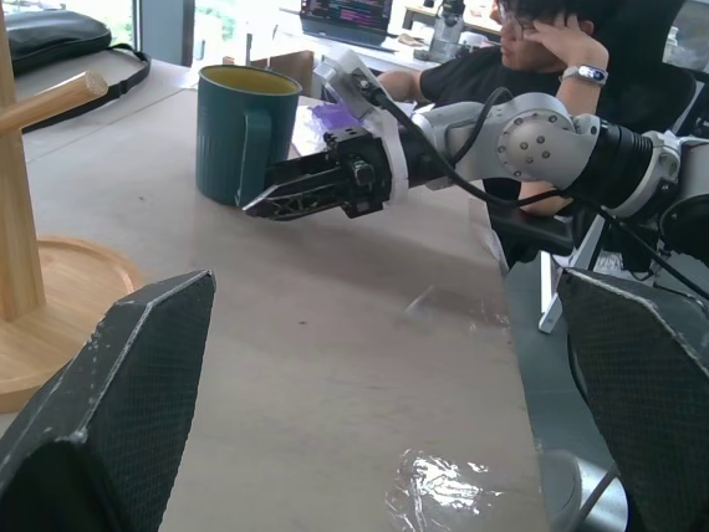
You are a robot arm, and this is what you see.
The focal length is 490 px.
<question>How far does the mug lie from the point of view of this shot, in centimeters?</question>
<answer>35.2 centimetres.</answer>
<question>If I'm looking through this camera, how far away is the spot at (591, 280), in centimeters?</question>
<answer>9.1 centimetres.</answer>
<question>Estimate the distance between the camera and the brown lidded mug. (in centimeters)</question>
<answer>Can't see any brown lidded mug.</answer>
<question>If I'm looking through this camera, how far away is the spot at (392, 175), in centimeters?</question>
<answer>33.0 centimetres.</answer>
